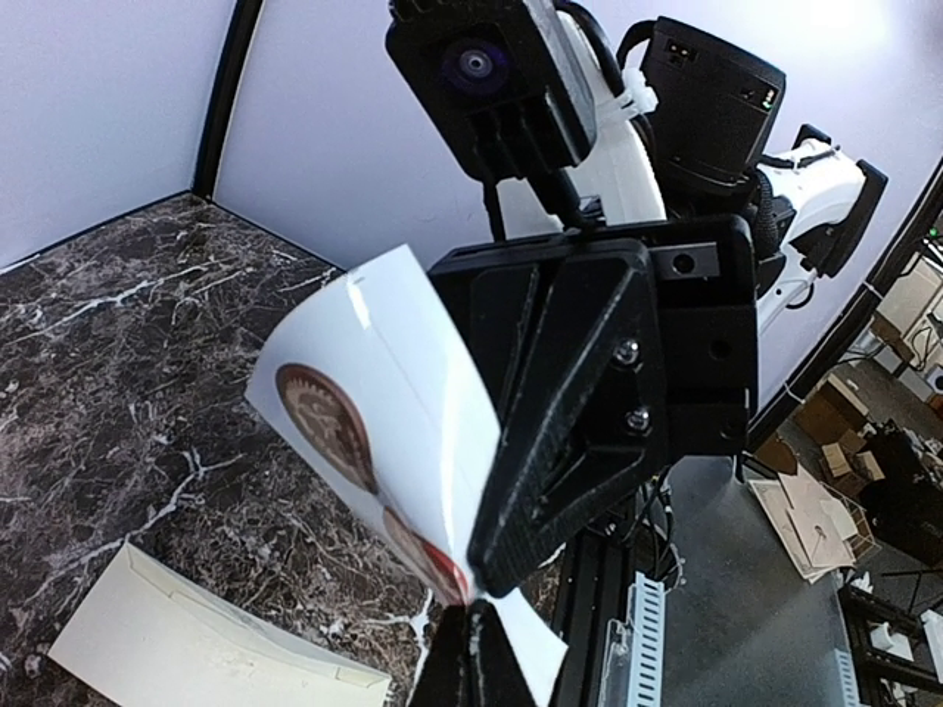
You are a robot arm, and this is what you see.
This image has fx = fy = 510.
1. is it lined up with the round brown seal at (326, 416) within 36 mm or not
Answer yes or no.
no
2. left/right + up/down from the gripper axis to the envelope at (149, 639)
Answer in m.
left: 0.210 m, then down: 0.191 m
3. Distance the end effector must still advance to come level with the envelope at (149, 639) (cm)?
9.4 cm
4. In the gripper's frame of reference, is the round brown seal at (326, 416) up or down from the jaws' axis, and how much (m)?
up: 0.044 m
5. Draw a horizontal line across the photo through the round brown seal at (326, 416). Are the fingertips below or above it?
below
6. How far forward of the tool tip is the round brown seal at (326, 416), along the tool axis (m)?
0.009 m
